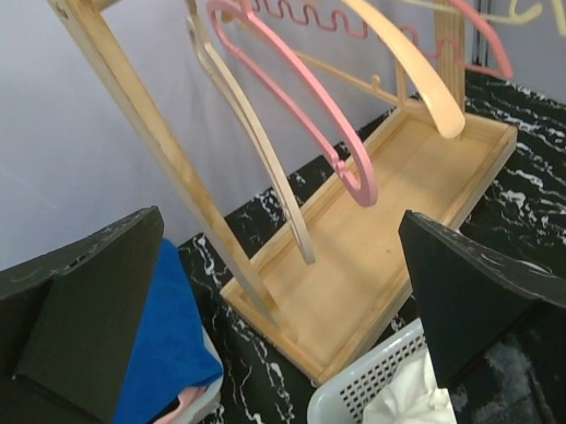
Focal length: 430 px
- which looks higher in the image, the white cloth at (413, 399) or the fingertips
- the fingertips
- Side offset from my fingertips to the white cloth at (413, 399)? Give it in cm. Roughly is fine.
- right 14 centimetres
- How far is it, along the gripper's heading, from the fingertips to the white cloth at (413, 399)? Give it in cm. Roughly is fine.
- 2 centimetres
